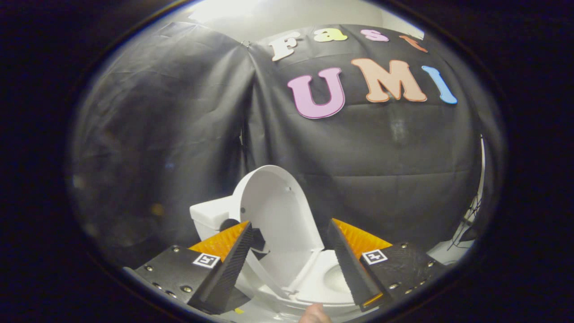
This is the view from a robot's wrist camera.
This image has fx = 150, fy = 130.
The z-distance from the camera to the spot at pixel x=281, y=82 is 826 mm.
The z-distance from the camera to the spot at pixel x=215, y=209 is 265 mm.
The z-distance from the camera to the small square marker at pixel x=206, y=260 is 64 mm.
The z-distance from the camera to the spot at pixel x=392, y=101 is 521 mm.
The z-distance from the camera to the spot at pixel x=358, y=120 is 631 mm.
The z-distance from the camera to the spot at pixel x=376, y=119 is 584 mm.
